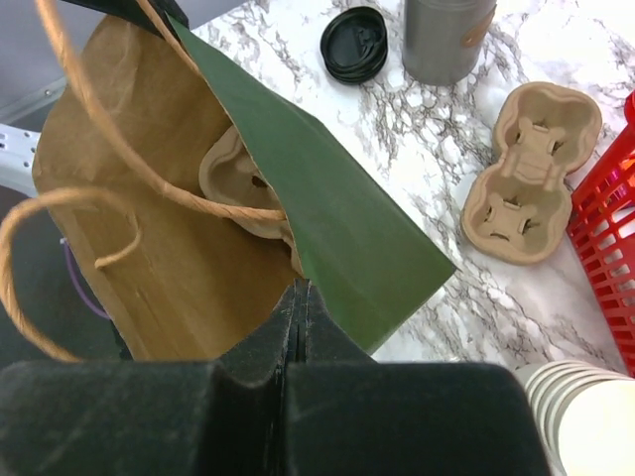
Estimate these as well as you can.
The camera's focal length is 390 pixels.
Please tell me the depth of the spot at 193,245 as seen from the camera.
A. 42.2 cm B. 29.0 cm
B
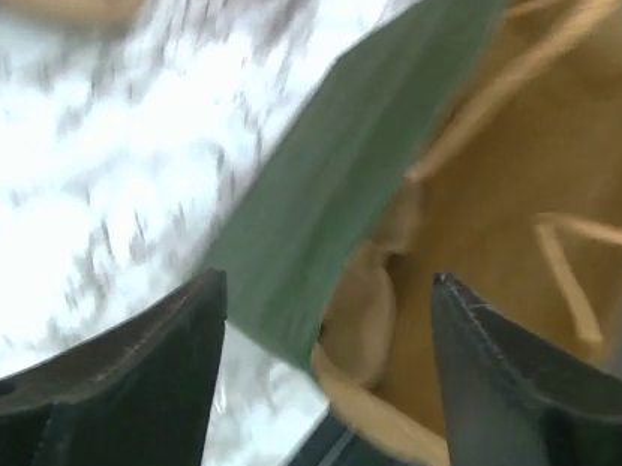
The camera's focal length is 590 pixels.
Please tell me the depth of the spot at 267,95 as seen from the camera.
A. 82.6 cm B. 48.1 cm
B
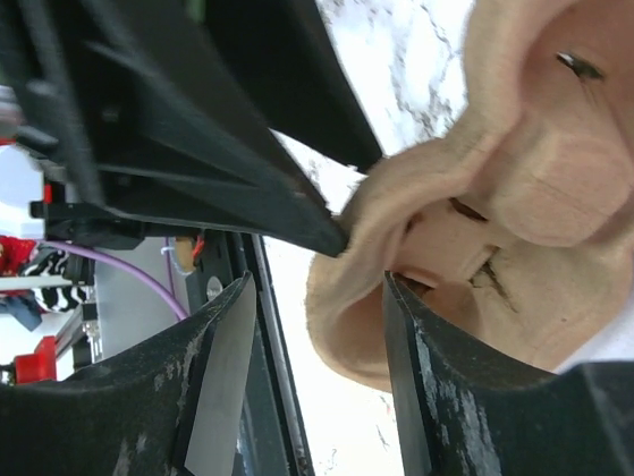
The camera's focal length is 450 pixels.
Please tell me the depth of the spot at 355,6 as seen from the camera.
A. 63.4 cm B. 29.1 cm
B
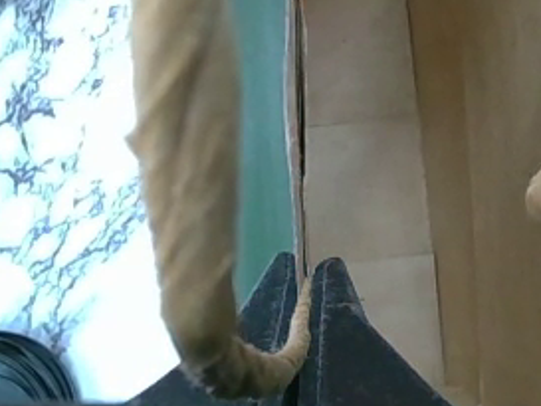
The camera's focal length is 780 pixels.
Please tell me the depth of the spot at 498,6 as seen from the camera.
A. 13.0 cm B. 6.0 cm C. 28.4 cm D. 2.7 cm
C
